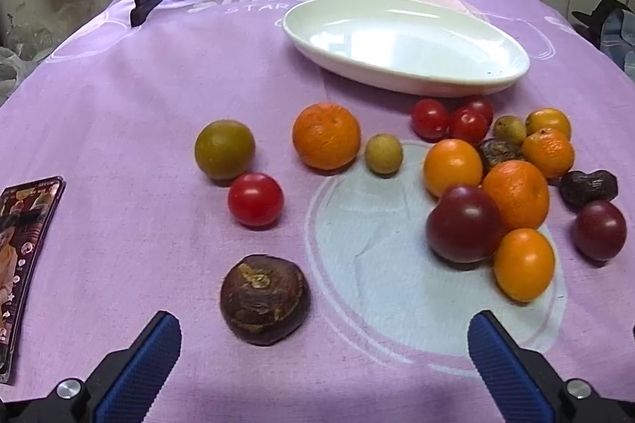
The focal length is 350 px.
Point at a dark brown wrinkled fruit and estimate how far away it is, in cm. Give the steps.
Position in the image: (266, 291)
Edge pixels: (221, 290), (307, 311)
Span in the image = √((307 - 221)² + (311 - 290)²) = 89 px
True span ≈ 4.0 cm
Distance = focal length · true span / span in the image = 350 · 4.0 / 89 = 15.7 cm
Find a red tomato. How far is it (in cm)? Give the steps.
Position in the image: (254, 198)
Edge pixels: (227, 200), (283, 200)
Span in the image = 283 - 227 = 56 px
True span ≈ 3.0 cm
Distance = focal length · true span / span in the image = 350 · 3.0 / 56 = 18.8 cm
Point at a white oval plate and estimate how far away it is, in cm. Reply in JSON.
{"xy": [393, 43], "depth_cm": 34.3}
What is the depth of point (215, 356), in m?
0.15
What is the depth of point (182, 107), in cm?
27.0
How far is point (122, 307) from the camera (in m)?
0.16
